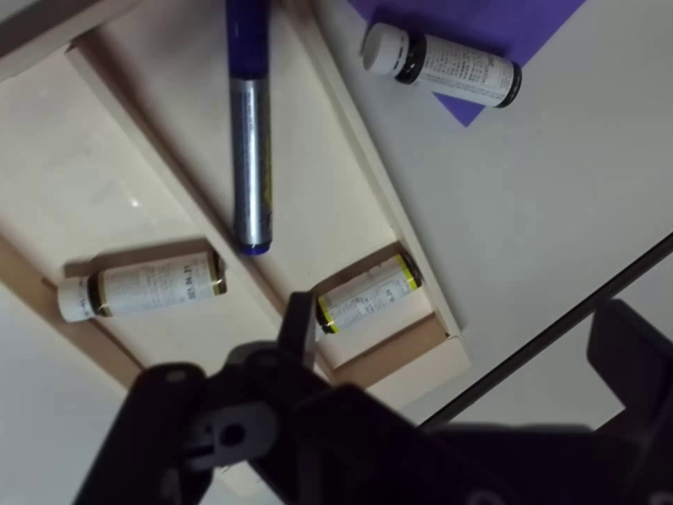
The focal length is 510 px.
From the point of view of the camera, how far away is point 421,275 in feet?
1.011

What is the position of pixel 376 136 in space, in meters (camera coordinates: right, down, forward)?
(0.021, -0.062, 0.275)

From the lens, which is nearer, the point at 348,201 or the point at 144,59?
the point at 144,59

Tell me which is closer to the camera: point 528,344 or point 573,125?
point 573,125

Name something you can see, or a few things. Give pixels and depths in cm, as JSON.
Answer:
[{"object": "marker", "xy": [249, 155], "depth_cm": 24.4}]

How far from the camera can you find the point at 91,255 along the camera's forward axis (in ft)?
0.872

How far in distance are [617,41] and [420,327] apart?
0.207 m

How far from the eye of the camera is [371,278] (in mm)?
302

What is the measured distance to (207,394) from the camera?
0.111 metres

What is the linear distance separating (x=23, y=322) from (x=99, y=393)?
64mm

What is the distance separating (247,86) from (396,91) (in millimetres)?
79

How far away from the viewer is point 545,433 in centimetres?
9.5

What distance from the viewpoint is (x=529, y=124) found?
11.60 inches

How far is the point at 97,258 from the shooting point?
26.7cm

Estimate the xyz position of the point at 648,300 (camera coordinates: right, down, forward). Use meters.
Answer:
(0.254, 0.039, 0.407)

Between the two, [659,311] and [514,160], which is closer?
[514,160]

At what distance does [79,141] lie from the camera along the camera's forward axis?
0.237m

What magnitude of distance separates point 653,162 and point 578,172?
0.060 meters
